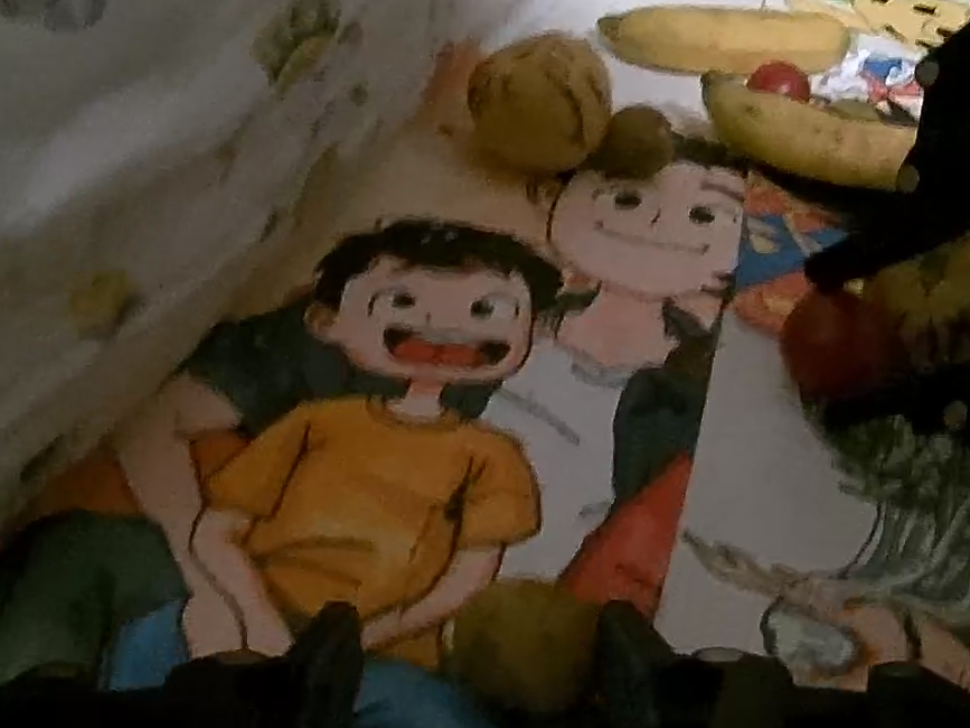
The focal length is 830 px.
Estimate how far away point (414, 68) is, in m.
0.26
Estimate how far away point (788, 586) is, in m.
0.17
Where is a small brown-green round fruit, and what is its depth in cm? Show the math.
Position in the image: (520, 642)
Opposite edges: (516, 710), (529, 579)
Apparent span = √((529 − 516)² + (710 − 579)²) = 132 px
Real span ≈ 2.6 cm
Distance from the camera = focal length × real span / apparent span = 830 × 2.6 / 132 = 16.3 cm
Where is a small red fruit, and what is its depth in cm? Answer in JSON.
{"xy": [837, 344], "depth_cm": 21.3}
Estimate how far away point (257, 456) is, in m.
0.20
